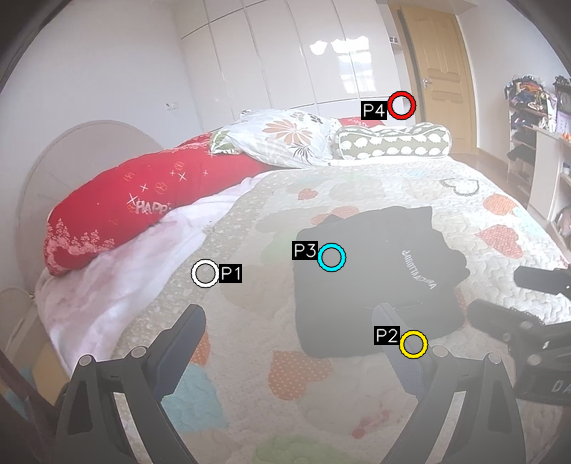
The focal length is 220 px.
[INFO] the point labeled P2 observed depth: 2.9 inches
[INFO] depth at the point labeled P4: 62.3 inches
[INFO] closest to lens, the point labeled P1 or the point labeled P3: the point labeled P3
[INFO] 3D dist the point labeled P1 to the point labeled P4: 86.5 inches
